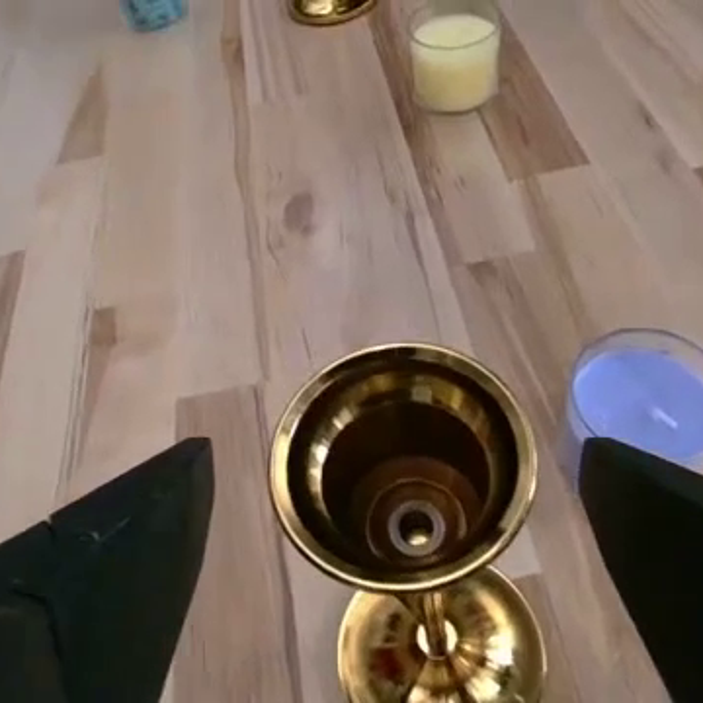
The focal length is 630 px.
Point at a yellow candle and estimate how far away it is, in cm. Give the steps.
Position in the image: (452, 38)
Edge pixels: (413, 62), (496, 62)
Size in pixels = 496 − 413 = 83 px
True size ≈ 4.6 cm
Distance from the camera = focal length × true size ÷ size in pixels = 630 × 4.6 ÷ 83 = 34.9 cm
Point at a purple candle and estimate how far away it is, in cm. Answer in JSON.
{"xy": [653, 399], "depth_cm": 21.2}
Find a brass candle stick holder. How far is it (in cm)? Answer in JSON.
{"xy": [426, 653], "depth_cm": 20.5}
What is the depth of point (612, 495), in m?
0.096
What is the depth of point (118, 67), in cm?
45.0
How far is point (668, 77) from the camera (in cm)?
35.6
